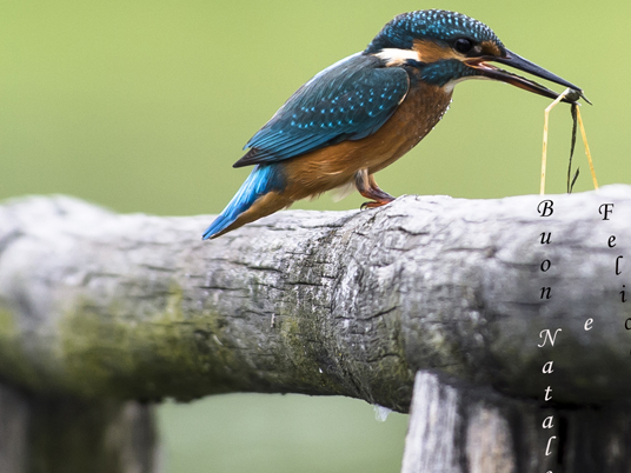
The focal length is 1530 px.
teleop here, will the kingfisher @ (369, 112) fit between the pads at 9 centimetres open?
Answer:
yes
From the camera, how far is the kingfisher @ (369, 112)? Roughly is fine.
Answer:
59 centimetres
